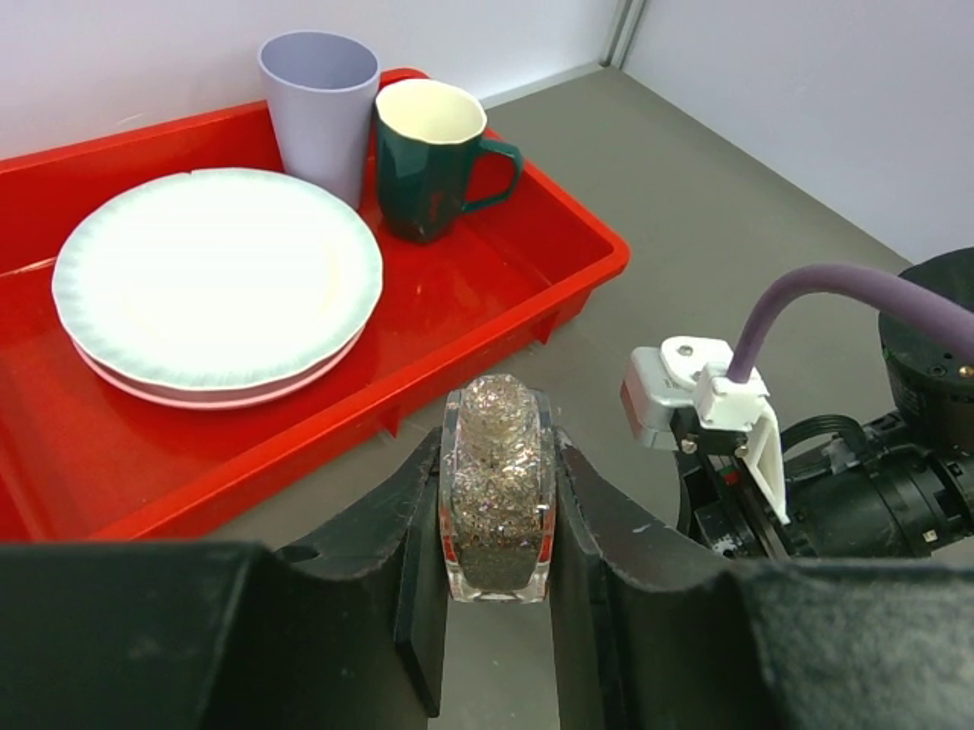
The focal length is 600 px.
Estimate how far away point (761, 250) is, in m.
0.620
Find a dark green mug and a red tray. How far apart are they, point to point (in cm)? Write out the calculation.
Dark green mug: at (431, 122), depth ≈ 46.6 cm
Red tray: at (102, 464), depth ≈ 35.7 cm
Gap across the image ≈ 31.4 cm
Depth gap = 46.6 - 35.7 = 10.9 cm
Distance = sqrt(gap across the image^2 + depth gap^2) = sqrt(31.4^2 + 10.9^2) = 33.2 cm
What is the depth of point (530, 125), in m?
0.678
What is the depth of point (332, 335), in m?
0.395
